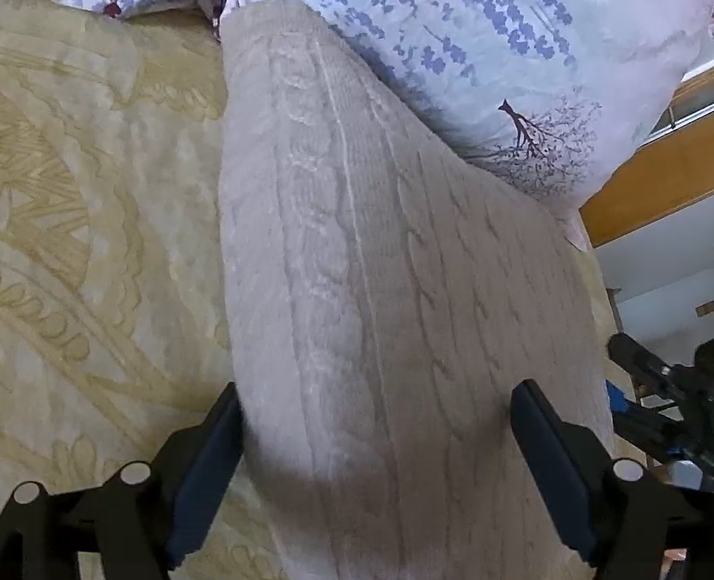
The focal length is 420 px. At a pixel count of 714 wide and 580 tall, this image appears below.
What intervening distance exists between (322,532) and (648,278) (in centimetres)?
443.5

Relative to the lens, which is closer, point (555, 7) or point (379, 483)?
point (379, 483)

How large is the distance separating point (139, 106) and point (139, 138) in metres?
0.015

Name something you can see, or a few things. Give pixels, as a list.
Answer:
- cream patterned bedspread (12,248)
- pale beige cable-knit garment (372,221)

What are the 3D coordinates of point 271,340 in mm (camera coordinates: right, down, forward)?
(-21, 12, 101)

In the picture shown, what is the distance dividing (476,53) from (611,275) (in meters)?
3.908

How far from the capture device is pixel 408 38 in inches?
6.65

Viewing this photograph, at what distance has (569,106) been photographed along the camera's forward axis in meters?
0.229

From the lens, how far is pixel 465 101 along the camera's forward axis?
8.18 inches

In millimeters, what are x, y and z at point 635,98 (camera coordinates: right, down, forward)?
(214, -149, 245)

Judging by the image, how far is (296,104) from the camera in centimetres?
11.9

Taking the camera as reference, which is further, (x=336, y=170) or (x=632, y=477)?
(x=336, y=170)

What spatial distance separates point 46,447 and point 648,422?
13.85 inches

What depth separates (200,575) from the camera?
0.090 meters

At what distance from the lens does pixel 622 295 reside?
3.688 meters

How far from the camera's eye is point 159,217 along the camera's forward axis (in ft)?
0.401

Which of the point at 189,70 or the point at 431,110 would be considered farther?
the point at 431,110

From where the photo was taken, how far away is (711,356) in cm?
24.8
